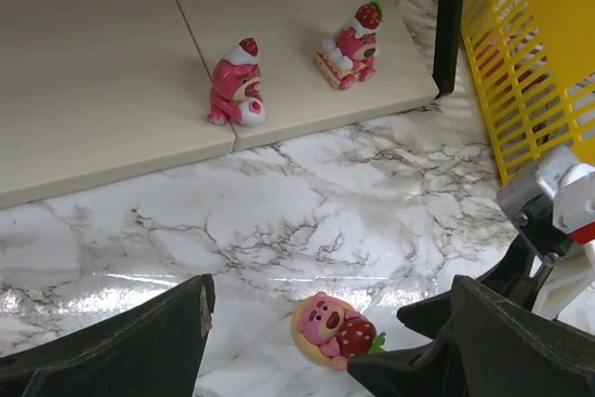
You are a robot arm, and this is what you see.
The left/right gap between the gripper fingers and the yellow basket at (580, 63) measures twenty-one centimetres right.
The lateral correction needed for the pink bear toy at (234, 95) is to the left.
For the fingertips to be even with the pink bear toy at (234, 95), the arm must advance nineteen centimetres.
